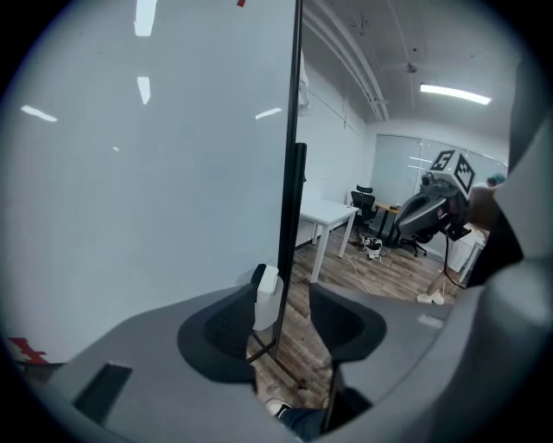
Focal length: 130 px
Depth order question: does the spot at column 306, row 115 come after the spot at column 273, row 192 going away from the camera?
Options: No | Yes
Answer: Yes
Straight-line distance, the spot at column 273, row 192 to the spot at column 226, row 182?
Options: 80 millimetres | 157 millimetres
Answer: 80 millimetres
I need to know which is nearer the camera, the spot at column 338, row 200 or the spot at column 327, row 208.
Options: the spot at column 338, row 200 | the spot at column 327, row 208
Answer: the spot at column 327, row 208
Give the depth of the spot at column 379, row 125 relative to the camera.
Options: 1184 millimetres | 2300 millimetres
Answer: 2300 millimetres
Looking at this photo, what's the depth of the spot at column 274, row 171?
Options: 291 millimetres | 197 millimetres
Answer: 197 millimetres
